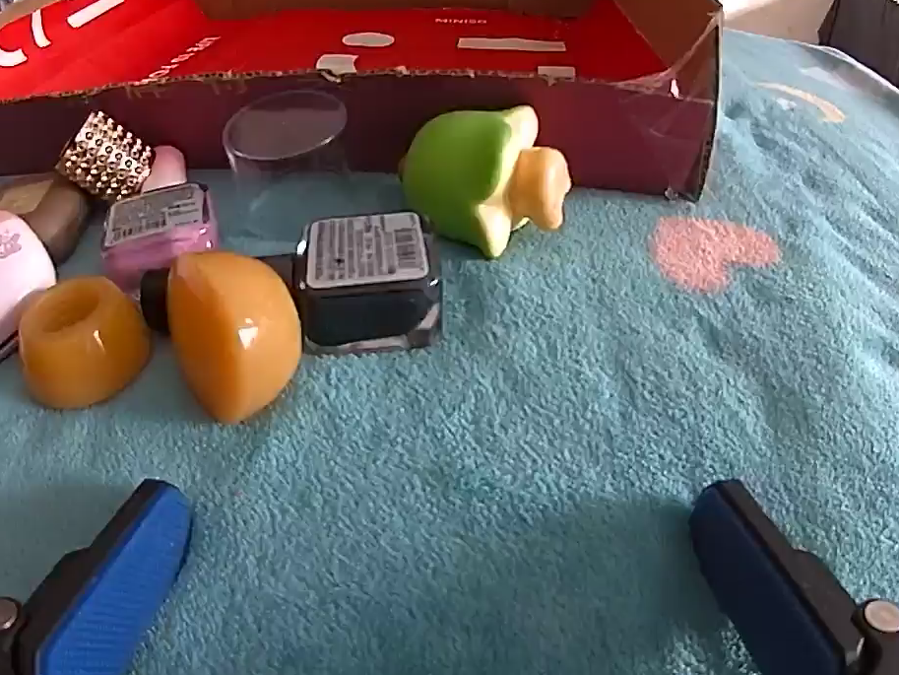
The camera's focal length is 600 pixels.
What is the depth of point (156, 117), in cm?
19.5
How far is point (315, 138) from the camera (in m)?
0.164
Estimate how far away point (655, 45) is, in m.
0.241
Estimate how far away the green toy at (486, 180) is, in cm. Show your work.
Physical size ≈ 3.9 cm
Opposite edges: (454, 112), (511, 233)
Size in pixels = √((511 − 454)² + (233 − 112)²) = 134 px
Distance from the camera = focal length × physical size ÷ size in pixels = 600 × 3.9 ÷ 134 = 17.5 cm
